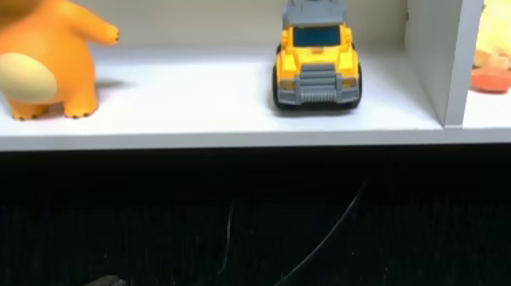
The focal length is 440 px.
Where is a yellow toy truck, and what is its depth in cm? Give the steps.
Pixel: (318, 67)
Edges: (277, 49), (354, 49)
Apparent size = 354 - 277 = 77 px
Actual size ~ 5.3 cm
Distance = focal length * actual size / apparent size = 440 * 5.3 / 77 = 30.3 cm
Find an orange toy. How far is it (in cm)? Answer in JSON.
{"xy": [36, 30], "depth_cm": 28.3}
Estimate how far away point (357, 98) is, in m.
0.302
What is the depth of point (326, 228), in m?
0.354
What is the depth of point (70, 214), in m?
0.380
